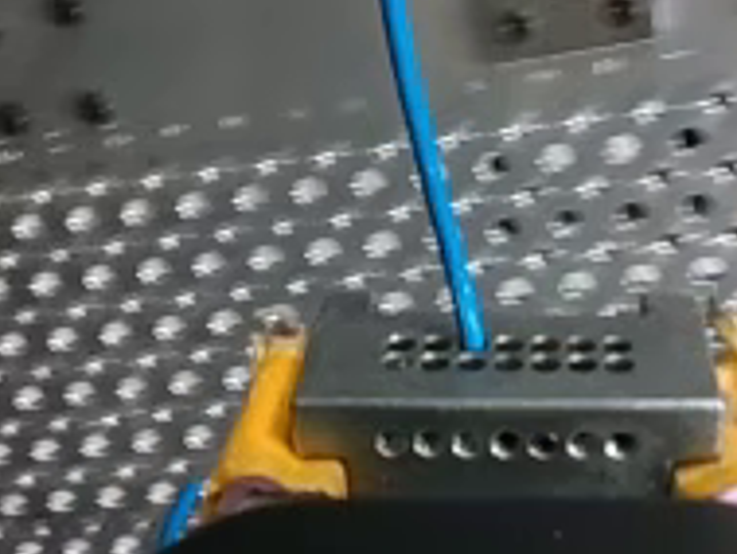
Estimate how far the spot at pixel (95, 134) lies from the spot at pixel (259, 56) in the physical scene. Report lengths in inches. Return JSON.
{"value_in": 3}
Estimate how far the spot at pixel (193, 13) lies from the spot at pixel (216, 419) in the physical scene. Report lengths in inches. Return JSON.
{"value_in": 6}
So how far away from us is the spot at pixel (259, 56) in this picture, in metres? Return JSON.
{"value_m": 0.39}
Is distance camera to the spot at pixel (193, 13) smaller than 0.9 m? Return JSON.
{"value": true}
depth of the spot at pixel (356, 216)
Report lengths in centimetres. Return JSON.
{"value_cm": 40}
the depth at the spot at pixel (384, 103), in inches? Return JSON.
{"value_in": 15}
